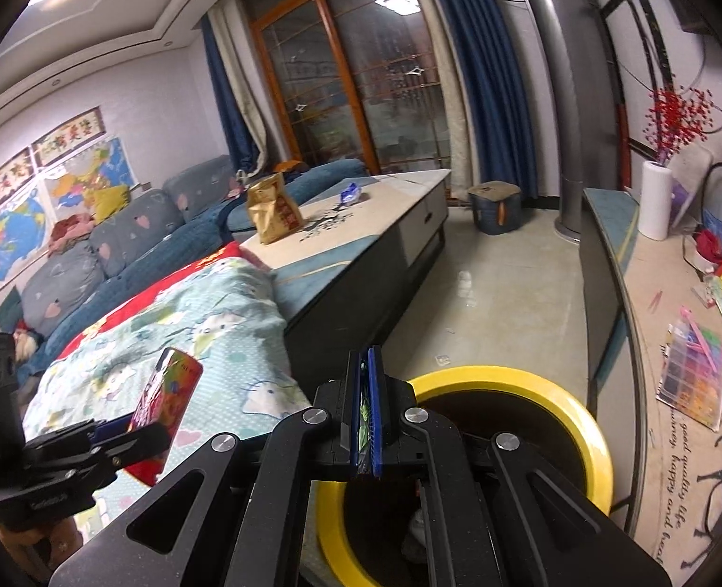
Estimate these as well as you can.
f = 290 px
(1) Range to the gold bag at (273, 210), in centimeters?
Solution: 105.1
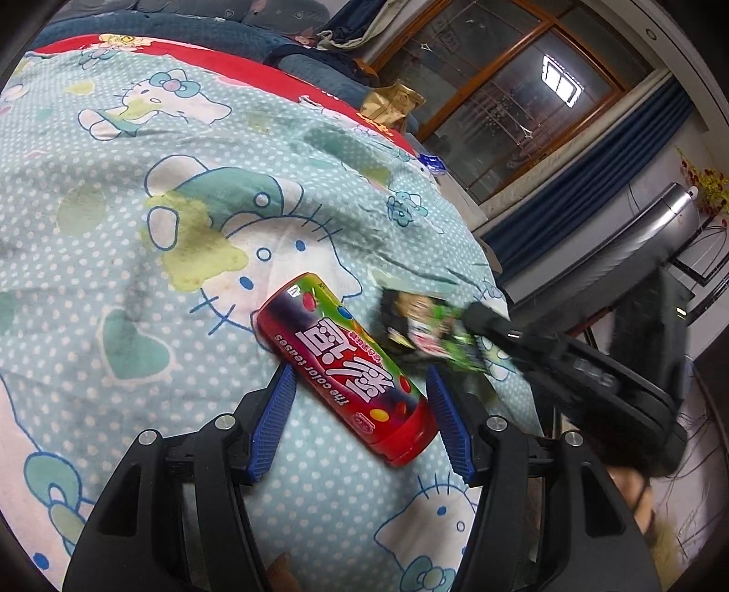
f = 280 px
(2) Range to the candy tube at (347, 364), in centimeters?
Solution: 10.6
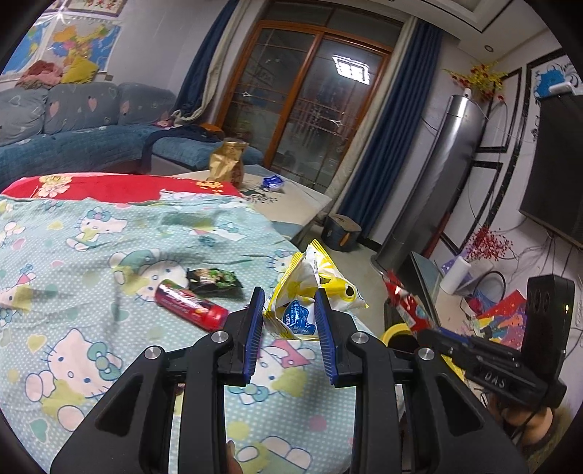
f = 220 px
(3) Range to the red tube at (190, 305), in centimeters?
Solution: 23.7
